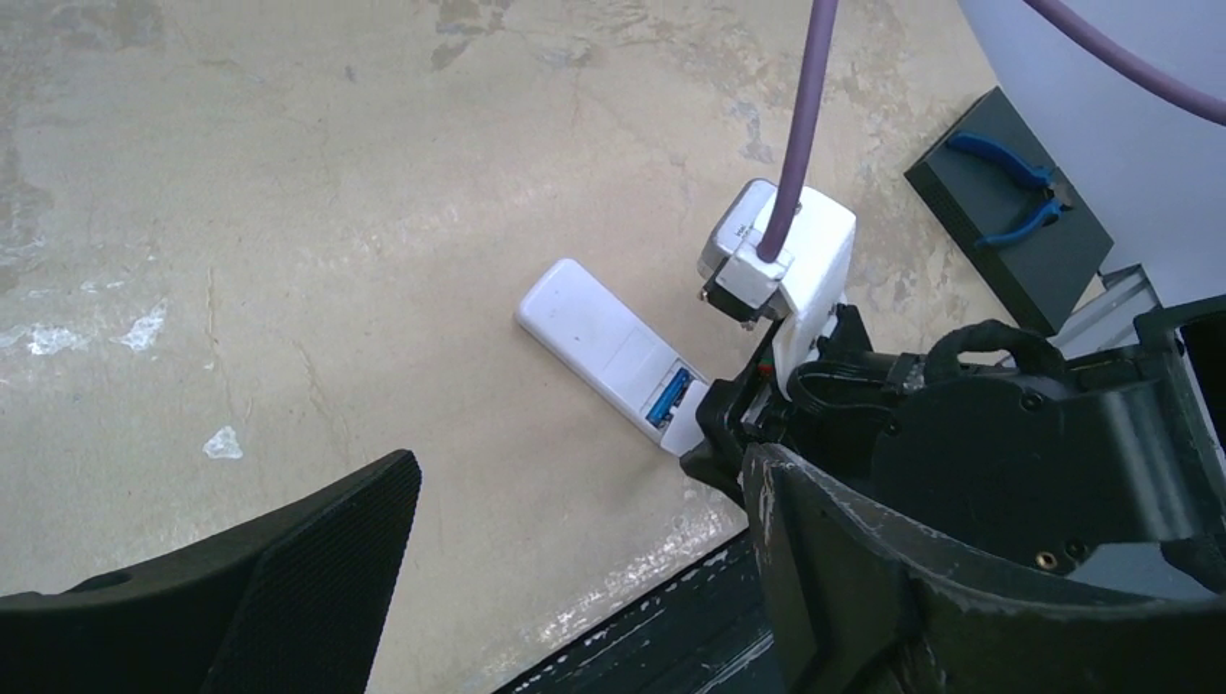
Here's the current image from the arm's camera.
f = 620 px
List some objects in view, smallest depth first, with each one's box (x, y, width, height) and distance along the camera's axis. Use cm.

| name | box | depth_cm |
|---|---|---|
| white plastic device | [698, 179, 158, 214] | 22.0 |
| white plastic device | [516, 259, 192, 198] | 38.3 |
| dark gray box | [905, 88, 208, 247] | 55.6 |
| blue pliers | [946, 132, 127, 117] | 56.7 |

